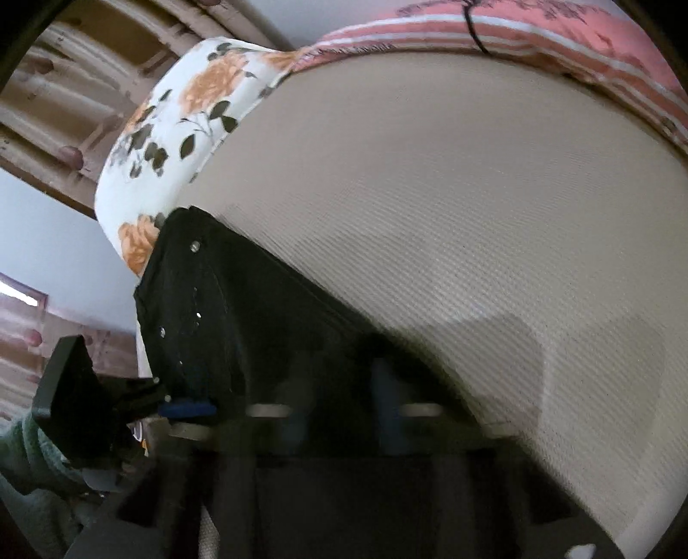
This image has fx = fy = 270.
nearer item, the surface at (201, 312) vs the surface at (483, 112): surface at (483, 112)
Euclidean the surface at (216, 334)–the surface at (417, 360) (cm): 14.7
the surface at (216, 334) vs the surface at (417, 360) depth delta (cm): 6.0
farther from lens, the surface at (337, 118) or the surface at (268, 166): surface at (268, 166)
